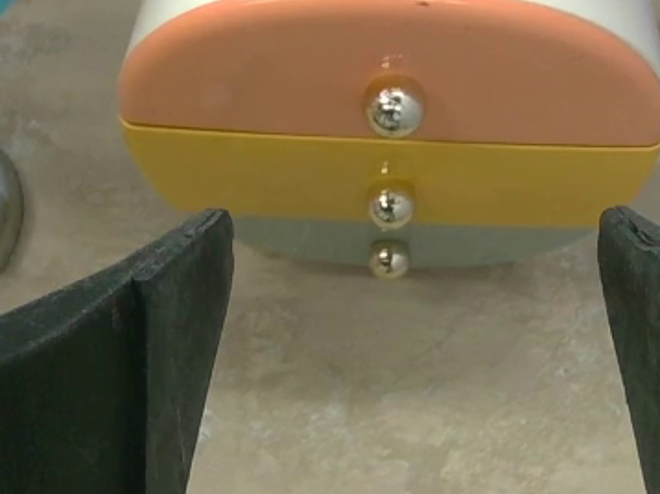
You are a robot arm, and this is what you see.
So how far away from us is the round white-and-orange drawer box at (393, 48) in this picture?
=> Approximately 9.5 inches
